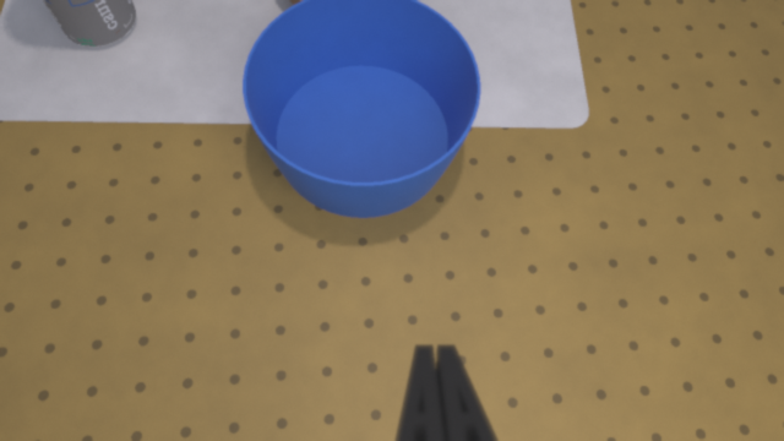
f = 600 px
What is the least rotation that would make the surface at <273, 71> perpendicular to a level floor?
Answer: approximately 9 deg
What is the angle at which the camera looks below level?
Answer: approximately 67 deg
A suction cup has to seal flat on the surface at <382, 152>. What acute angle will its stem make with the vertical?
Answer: approximately 0 deg
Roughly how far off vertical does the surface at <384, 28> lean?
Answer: approximately 9 deg
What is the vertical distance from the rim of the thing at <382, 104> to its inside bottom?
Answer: approximately 0.064 m
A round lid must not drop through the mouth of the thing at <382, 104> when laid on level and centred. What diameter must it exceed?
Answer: approximately 0.137 m
